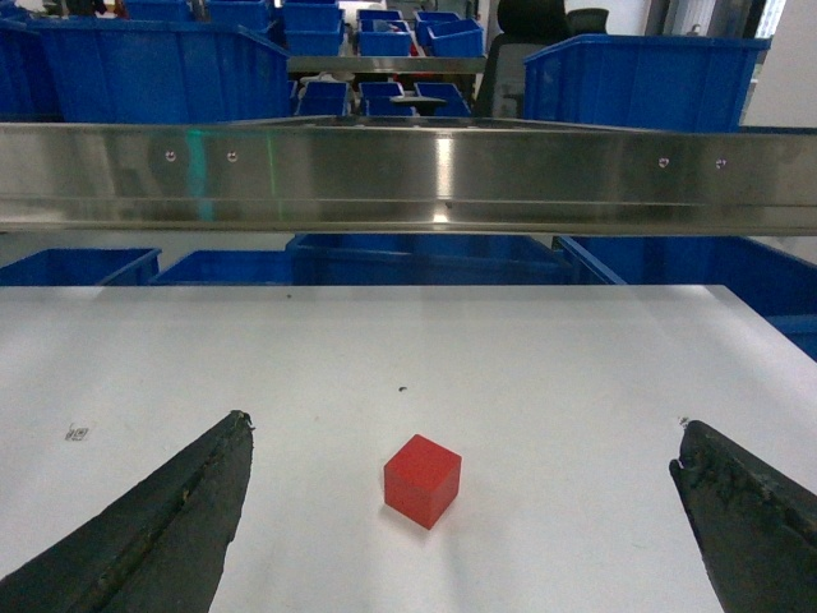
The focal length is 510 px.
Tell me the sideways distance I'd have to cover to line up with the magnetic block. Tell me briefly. 10 millimetres left.
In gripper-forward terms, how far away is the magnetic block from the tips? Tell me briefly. Close to 137 millimetres.
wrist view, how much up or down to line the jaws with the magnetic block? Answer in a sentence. It's 163 millimetres down.
